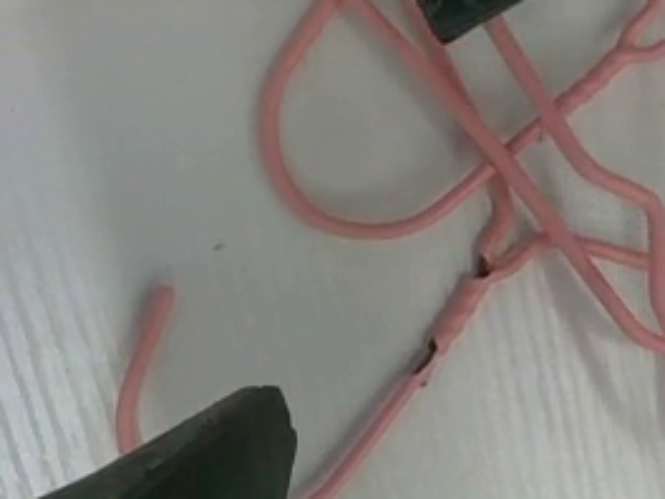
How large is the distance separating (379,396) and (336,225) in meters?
0.042

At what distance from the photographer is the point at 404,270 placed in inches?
10.49

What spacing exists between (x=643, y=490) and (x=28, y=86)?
17.4cm

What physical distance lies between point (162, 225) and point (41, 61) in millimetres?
43

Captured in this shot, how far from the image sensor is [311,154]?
264mm

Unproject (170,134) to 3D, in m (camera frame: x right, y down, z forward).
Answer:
(-0.034, -0.026, 0.261)

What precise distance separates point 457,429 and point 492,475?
1.5 cm

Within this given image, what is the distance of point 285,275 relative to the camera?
264 millimetres

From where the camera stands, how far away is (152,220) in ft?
0.855

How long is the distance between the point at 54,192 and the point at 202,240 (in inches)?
1.27

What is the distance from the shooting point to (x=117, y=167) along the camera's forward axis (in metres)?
0.260

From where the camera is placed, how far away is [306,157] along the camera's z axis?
0.264 meters

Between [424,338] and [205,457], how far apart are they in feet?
0.485

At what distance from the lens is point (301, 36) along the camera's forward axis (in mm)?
263

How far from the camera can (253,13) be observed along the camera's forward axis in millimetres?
263

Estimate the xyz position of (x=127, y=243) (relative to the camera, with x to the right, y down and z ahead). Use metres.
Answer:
(-0.043, -0.001, 0.260)

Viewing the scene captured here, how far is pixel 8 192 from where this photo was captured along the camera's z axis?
258 millimetres

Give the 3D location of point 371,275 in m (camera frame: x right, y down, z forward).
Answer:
(0.010, 0.006, 0.266)
